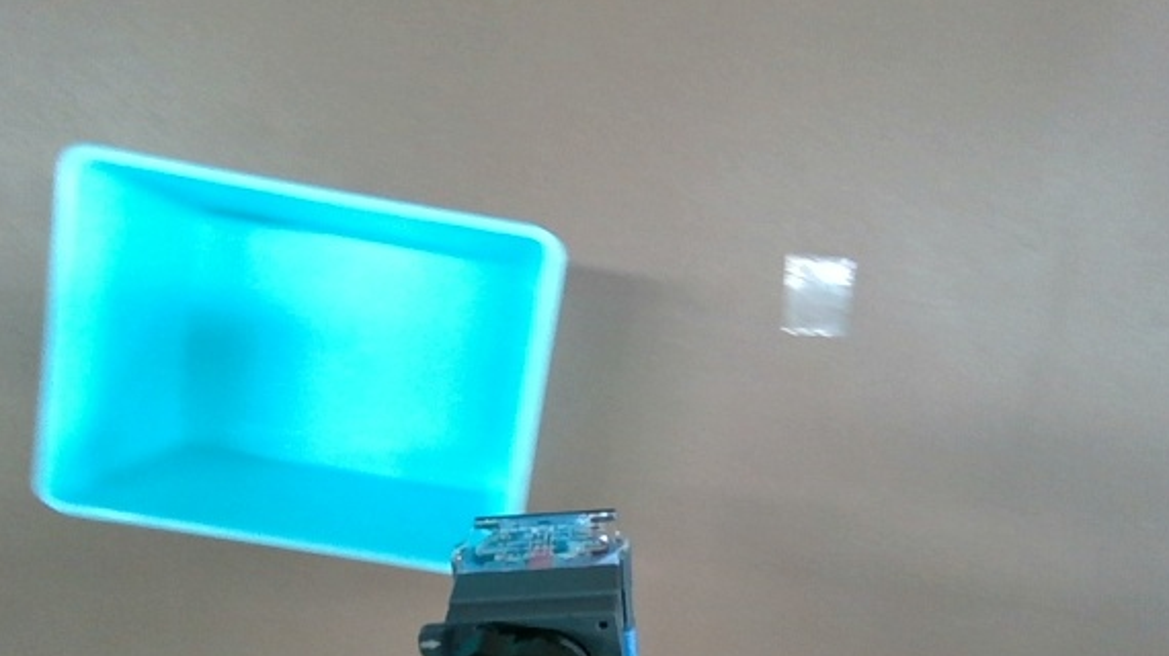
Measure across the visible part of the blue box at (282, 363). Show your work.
Actual size: about 14.5 cm
Opposite edges: (48, 324), (540, 406)
Size in pixels = sqrt((540 - 48)^2 + (406 - 324)^2) = 499 px
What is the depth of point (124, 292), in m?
0.256
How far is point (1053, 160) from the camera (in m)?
0.303
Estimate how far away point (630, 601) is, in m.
0.169
